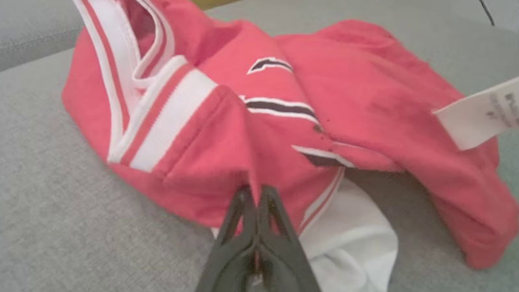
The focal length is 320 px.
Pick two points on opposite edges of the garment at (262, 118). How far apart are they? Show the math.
Real span ≈ 23.1 cm
Endpoints: (69, 75), (495, 171)
Span in pixels = √((495 - 69)² + (171 - 75)²) = 437 px
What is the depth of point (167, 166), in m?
0.105
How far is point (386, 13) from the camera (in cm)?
40.7
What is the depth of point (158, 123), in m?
0.106
